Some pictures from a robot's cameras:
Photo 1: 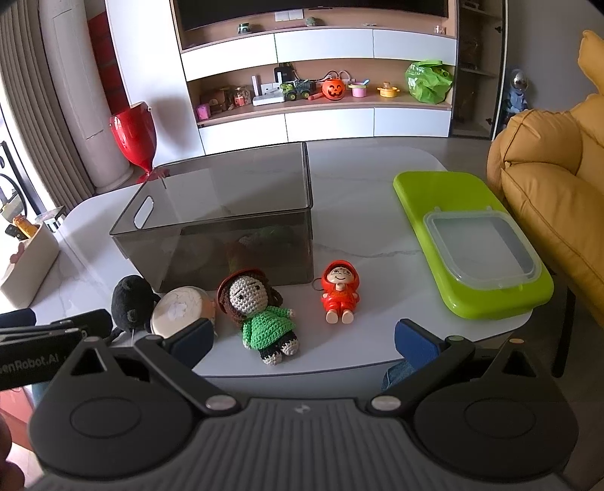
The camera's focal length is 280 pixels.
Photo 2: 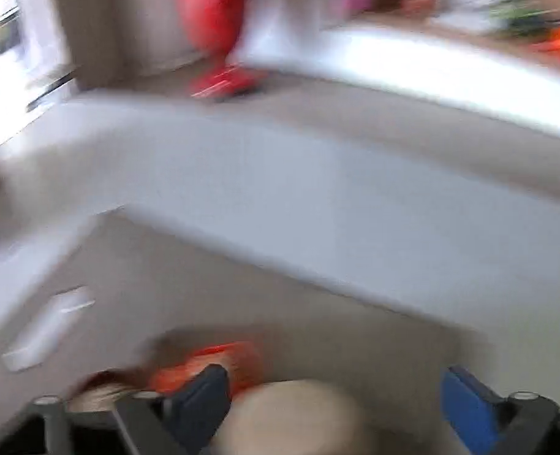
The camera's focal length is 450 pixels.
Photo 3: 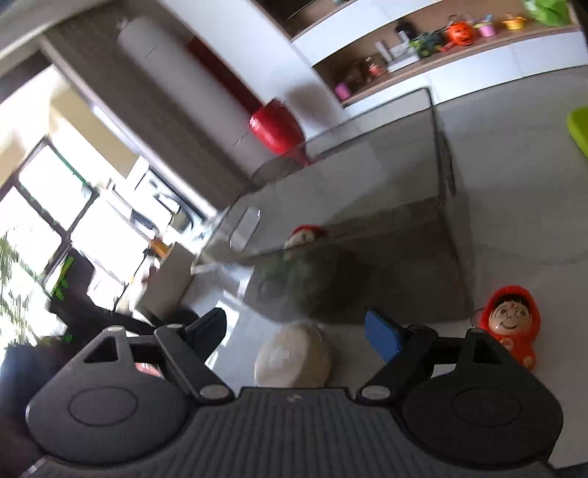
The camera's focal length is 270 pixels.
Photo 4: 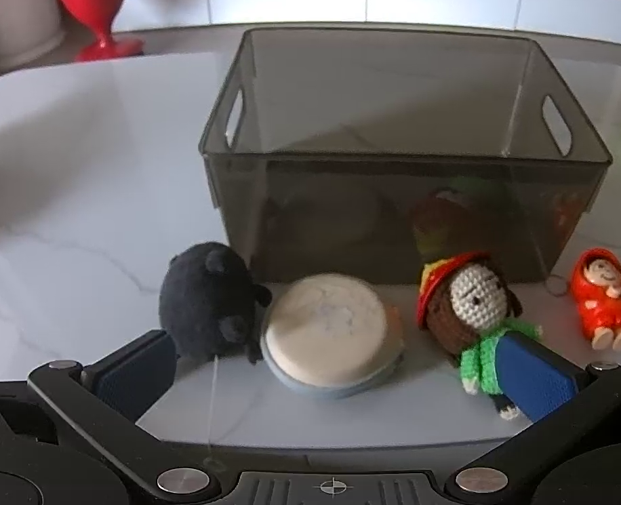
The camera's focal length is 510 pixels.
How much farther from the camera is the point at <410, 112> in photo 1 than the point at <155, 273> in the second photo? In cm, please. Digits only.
119.1
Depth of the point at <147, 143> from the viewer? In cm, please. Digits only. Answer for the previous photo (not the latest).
161.0
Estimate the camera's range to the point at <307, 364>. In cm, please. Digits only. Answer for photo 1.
32.9
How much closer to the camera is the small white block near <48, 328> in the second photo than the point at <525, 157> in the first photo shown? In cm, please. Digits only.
10.1
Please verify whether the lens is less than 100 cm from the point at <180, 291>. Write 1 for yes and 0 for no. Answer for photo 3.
1
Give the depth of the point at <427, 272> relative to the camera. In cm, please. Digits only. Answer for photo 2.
46.2
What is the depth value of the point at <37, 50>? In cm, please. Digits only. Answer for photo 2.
176.3
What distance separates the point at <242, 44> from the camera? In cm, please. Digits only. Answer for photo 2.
169.3
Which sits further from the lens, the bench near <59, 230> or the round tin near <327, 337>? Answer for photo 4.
bench
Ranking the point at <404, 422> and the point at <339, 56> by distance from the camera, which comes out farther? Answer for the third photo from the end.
point at <339, 56>
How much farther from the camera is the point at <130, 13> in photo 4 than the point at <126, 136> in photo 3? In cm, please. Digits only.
27.9
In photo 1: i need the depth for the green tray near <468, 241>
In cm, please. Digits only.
44.5
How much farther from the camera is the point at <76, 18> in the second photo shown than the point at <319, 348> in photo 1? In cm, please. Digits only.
136.5
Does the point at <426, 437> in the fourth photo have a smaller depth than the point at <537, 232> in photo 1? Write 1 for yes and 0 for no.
1
